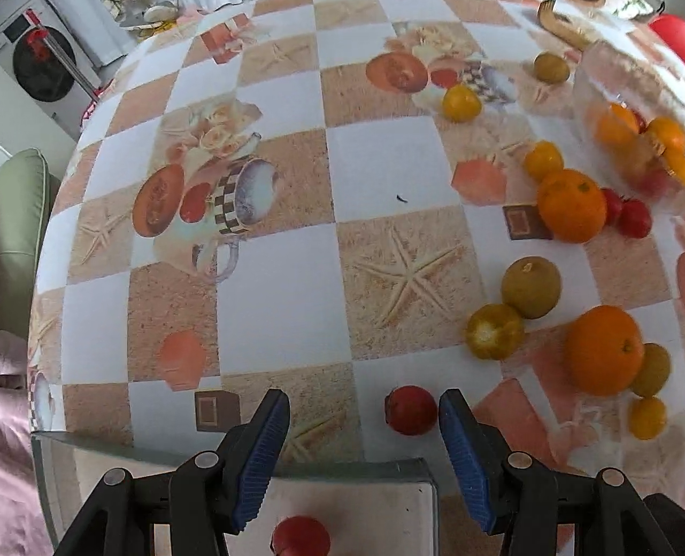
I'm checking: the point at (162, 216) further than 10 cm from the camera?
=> yes
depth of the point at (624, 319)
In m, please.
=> 0.096 m from the camera.
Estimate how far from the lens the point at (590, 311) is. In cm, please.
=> Approximately 10.9 cm.
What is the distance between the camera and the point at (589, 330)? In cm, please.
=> It's 10.3 cm away.
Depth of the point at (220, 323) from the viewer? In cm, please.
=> Around 14.9 cm.
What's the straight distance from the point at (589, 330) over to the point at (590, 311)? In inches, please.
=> Somewhere around 0.4 in.
